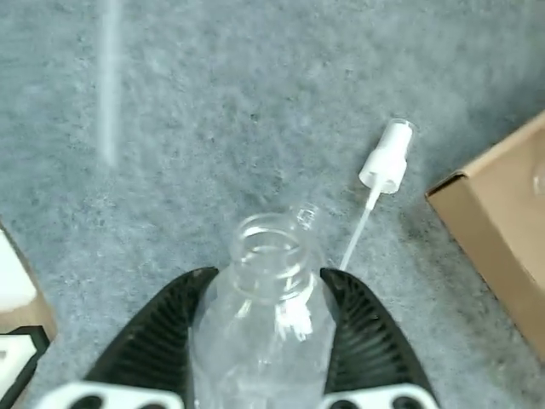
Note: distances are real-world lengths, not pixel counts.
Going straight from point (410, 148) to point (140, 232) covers 6.6in.
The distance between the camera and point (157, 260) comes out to 8.1in.
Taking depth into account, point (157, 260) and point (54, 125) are 3.9in apart.
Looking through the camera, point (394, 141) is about 8.6in away.
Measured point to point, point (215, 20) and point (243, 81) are 1.8in apart.
